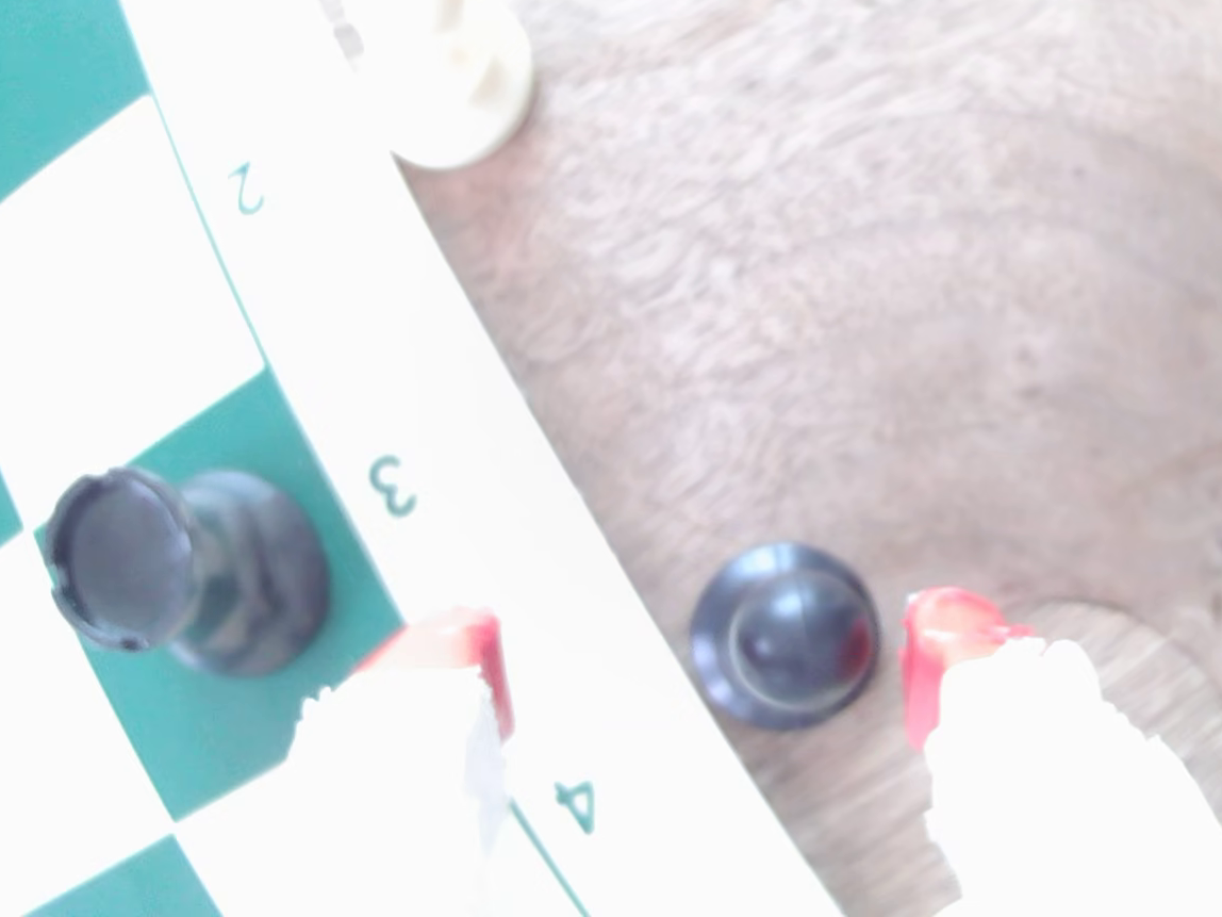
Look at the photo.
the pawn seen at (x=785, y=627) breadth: 0.016 m
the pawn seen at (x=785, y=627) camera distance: 0.107 m
